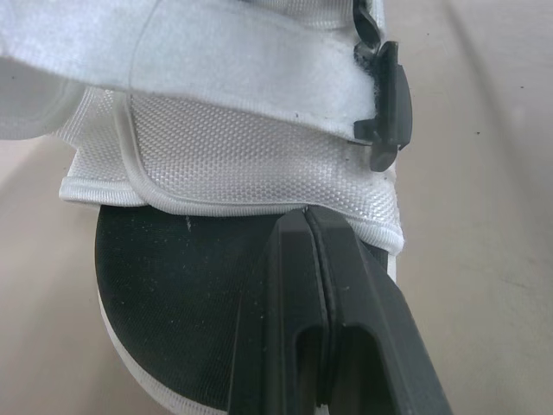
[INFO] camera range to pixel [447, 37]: 20.3cm
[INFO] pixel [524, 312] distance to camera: 9.5cm
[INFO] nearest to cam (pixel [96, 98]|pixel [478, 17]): Pixel [96, 98]
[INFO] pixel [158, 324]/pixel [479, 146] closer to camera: Pixel [158, 324]
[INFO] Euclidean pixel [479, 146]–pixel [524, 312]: 7.2cm
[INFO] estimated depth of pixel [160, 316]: 9.2cm
